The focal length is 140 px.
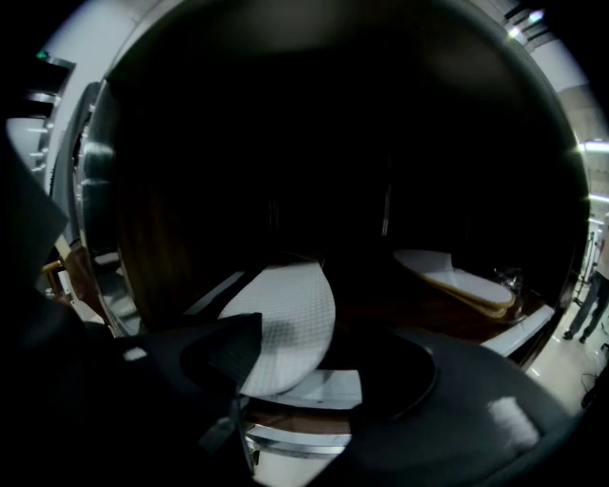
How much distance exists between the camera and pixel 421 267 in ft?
0.726

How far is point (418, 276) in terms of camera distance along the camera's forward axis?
212mm
